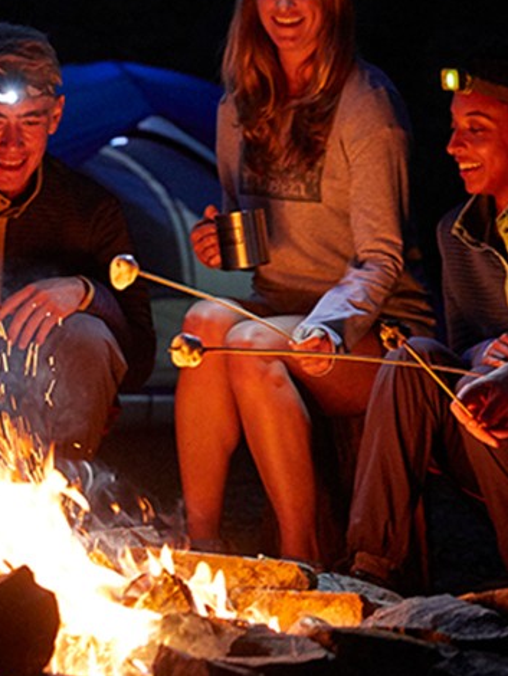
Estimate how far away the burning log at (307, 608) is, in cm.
386.9
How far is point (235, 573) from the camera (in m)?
4.012
